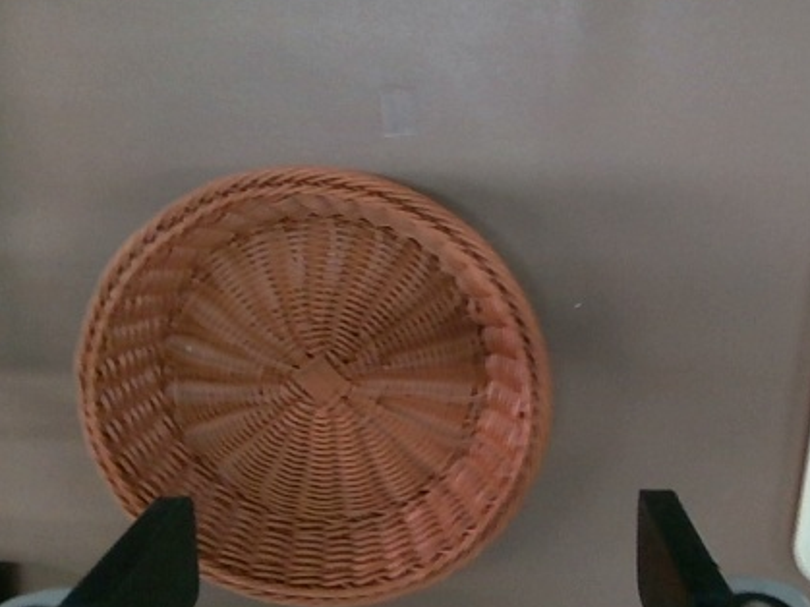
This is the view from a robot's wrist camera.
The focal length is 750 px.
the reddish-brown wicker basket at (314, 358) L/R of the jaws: left
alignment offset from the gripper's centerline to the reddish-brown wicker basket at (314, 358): left by 9.1 cm and down by 9.3 cm
